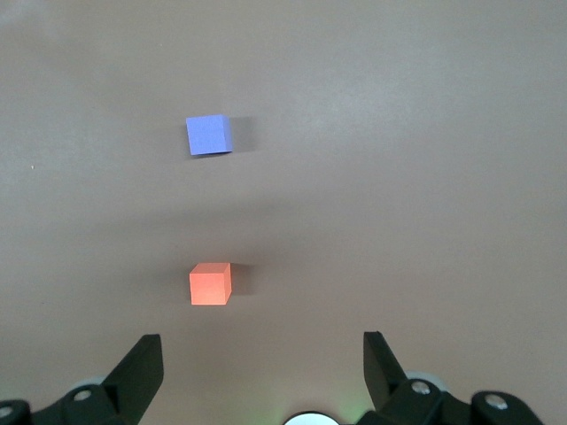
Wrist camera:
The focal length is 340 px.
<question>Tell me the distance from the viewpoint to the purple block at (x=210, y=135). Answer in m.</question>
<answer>0.565</answer>
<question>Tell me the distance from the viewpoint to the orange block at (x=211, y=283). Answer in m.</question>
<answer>0.611</answer>
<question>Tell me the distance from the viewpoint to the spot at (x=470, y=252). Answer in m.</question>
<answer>0.644</answer>
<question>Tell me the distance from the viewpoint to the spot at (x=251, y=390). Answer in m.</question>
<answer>0.721</answer>
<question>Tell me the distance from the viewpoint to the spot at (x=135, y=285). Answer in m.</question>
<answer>0.684</answer>
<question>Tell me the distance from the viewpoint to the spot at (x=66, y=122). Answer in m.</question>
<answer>0.626</answer>
